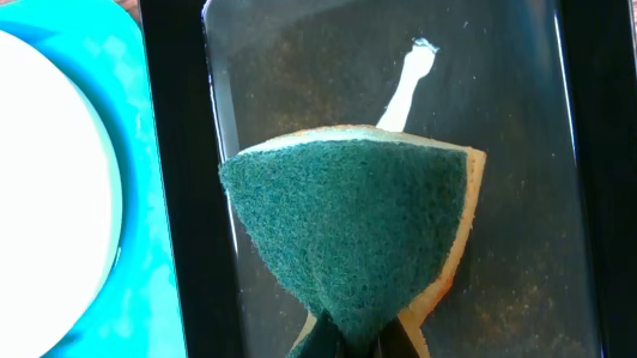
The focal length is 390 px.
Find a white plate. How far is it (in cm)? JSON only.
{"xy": [47, 168], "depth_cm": 20.9}
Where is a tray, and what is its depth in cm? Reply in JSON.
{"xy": [553, 308], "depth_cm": 17.8}
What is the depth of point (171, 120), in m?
0.179
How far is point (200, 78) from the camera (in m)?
0.194
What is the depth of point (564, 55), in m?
0.174
